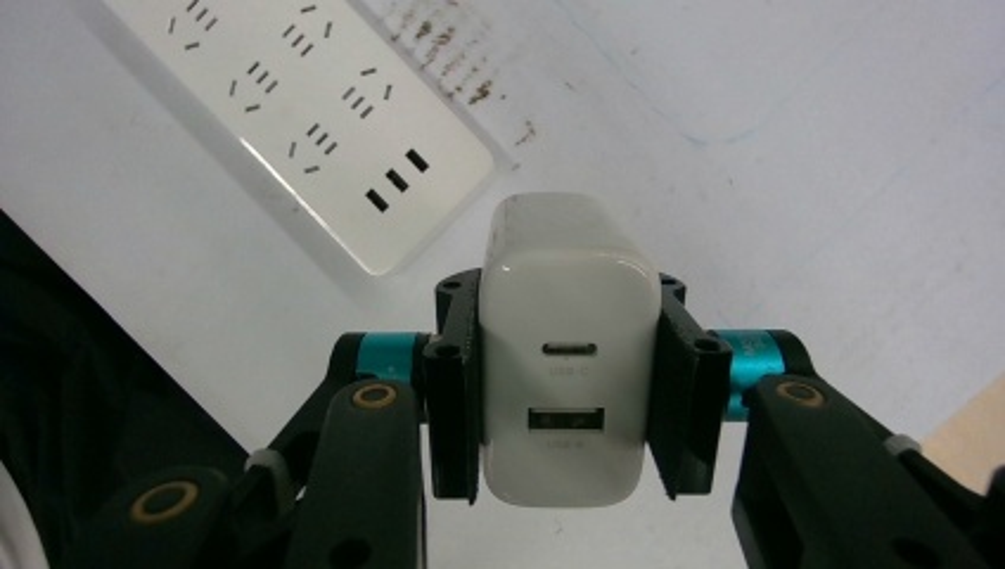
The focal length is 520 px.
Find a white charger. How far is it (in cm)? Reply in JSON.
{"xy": [570, 280], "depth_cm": 8.5}
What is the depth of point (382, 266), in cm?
25.8
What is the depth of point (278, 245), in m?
0.289
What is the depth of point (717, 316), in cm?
28.5
